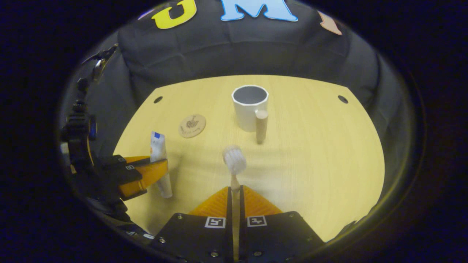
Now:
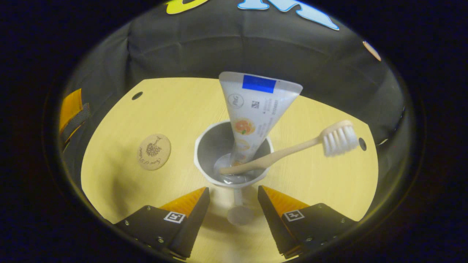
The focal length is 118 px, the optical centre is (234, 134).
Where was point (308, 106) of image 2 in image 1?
[291, 82]
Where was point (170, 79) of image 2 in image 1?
[183, 82]
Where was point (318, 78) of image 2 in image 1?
[296, 62]
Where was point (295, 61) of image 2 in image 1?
[274, 53]
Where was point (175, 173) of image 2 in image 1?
[214, 132]
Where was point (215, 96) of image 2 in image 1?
[226, 86]
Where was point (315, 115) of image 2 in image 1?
[297, 86]
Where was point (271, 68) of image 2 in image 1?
[258, 62]
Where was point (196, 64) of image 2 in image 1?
[199, 68]
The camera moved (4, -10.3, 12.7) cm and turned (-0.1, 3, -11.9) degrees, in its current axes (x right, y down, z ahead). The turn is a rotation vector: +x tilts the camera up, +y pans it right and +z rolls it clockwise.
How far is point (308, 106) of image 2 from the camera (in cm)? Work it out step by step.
Same point in image 1: (291, 82)
Lens distortion: too large to triangulate
Depth ≈ 29.5 cm
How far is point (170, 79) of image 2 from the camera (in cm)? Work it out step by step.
Same point in image 1: (183, 82)
Lens distortion: too large to triangulate
Depth ≈ 38.1 cm
